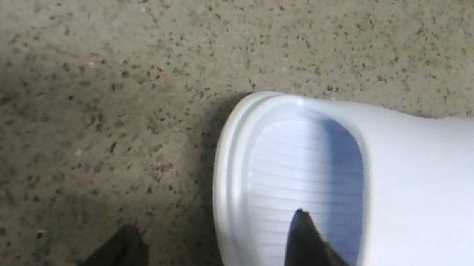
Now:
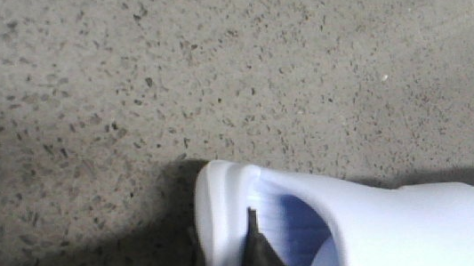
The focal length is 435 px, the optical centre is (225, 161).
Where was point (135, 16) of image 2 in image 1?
[444, 96]
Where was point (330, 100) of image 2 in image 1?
out of view
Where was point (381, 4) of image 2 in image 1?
out of view
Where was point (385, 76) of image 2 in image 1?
out of view
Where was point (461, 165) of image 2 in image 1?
out of view
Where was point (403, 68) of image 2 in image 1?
out of view
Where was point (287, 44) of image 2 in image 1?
out of view
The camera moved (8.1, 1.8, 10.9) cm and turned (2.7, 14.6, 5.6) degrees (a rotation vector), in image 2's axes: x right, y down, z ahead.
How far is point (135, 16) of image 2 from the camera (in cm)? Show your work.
In image 1: (444, 96)
Lens distortion: small
Without the rotation = (444, 96) rotated by (-2.7, -14.6, -5.6) degrees = (312, 108)
Parallax in x = 312 - 135 = 177 px
Pixels from centre = 312 - 225 = 87 px
Depth = (focal length × move right - pixels from centre × move ahead) / parallax = (435 × 8.1 - 87 × 10.9) / 177 = (3523.5 - 948.3) / 177 = 2575.2 / 177 = 14.5 cm
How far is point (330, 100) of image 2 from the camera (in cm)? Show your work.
In image 1: out of view, so can't triangulate
Depth ≈ 20.8 cm
